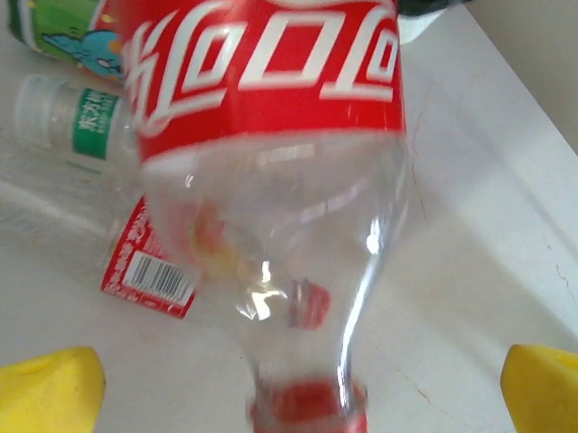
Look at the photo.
Q1. Quick one: depth of the small green label near (x=76, y=128)? Measure in inches. Answer in JSON.
A1. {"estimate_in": 8.8}

Q2. So how far away from us is the red-labelled cola bottle near (x=274, y=128) in this picture? Measure in inches. Answer in JSON.
A2. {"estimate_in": 3.1}

Q3. Is distance camera to the green-labelled bottle near (x=57, y=17) smaller than 20 inches? Answer in JSON.
A3. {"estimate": true}

Q4. What's the distance from my viewpoint to the barcode near (x=151, y=270)? Measure in inches. Answer in JSON.
A4. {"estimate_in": 7.8}

Q5. I need the actual distance from the surface at (x=118, y=258) to the green-labelled bottle near (x=57, y=17), not the on-screen one. Measure in inches. Answer in JSON.
A5. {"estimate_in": 6.0}

Q6. what depth is the surface at (x=225, y=424) at
Measure in inches. Answer in JSON.
A6. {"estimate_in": 9.3}

